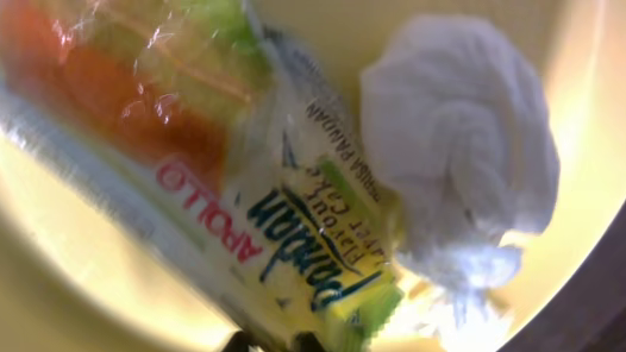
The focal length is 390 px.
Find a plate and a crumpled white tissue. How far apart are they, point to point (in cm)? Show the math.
Plate: pixel (18, 274), depth ≈ 8.9 cm
Crumpled white tissue: pixel (469, 156), depth ≈ 9.3 cm
Gap across the image ≈ 11.0 cm
Depth gap = 9.3 - 8.9 = 0.4 cm
Distance = sqrt(gap across the image^2 + depth gap^2) = sqrt(11.0^2 + 0.4^2) = 11.0 cm
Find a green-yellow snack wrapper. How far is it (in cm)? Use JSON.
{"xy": [290, 226], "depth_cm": 9.2}
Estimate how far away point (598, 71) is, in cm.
10.5
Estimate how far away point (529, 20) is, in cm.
10.2
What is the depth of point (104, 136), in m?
0.076
